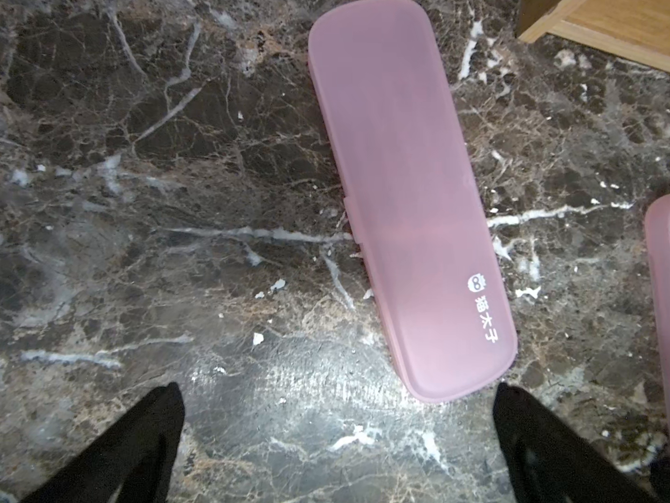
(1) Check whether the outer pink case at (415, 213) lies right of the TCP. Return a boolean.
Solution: true
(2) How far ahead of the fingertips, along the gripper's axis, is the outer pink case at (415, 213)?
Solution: about 3.8 in
